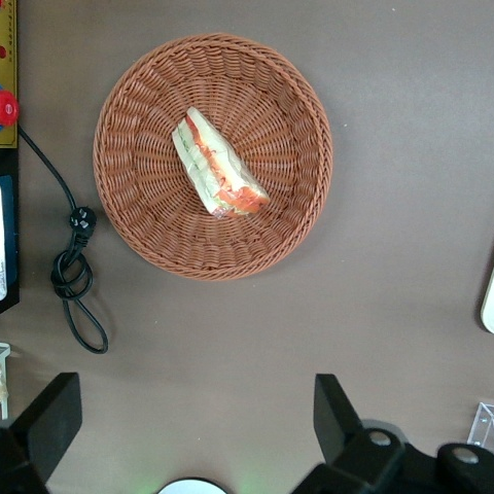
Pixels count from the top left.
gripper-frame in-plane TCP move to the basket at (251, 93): Right by 4 centimeters, up by 19 centimeters
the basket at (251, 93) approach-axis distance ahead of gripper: 37 centimeters
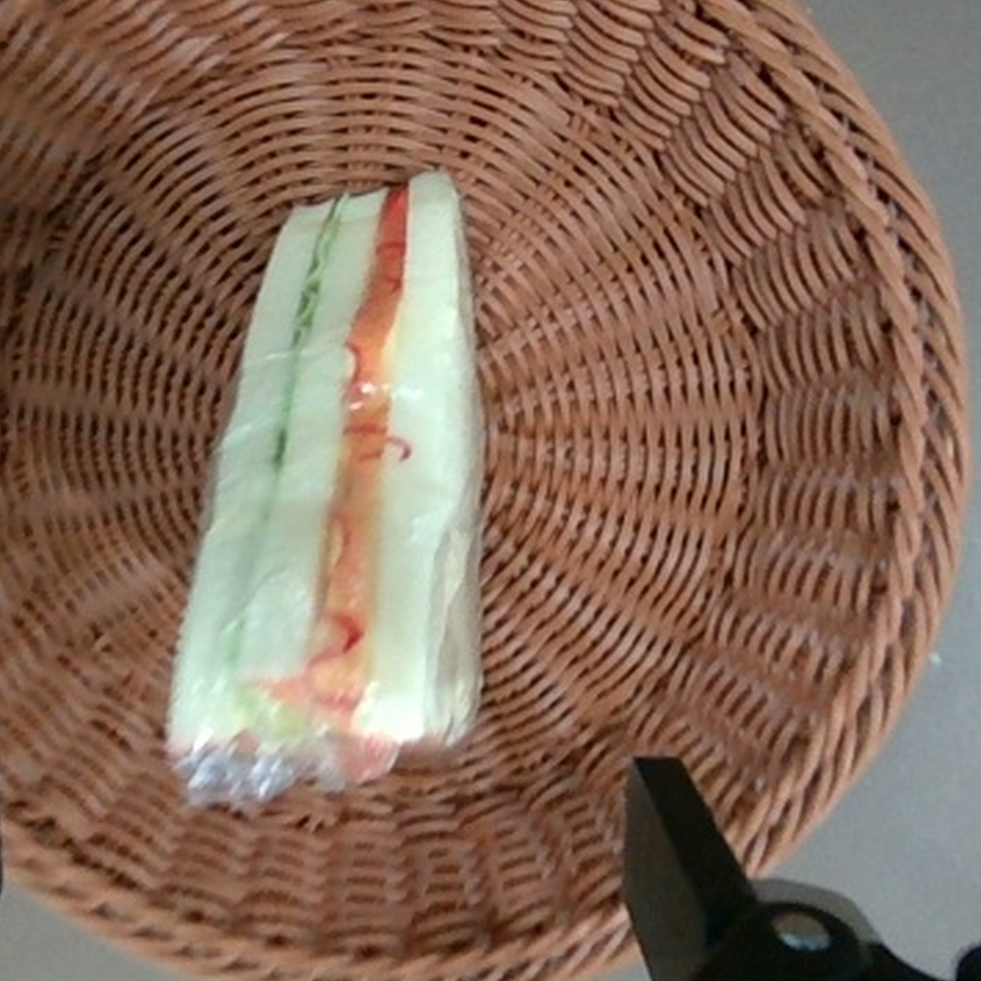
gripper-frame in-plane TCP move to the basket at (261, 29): Left by 2 centimeters, up by 14 centimeters
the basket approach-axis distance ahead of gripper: 15 centimeters
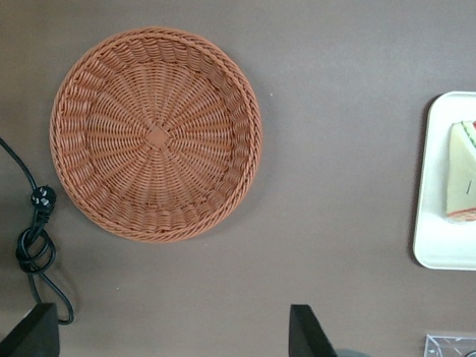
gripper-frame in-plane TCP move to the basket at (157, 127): Left by 6 centimeters, up by 6 centimeters
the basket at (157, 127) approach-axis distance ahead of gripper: 43 centimeters
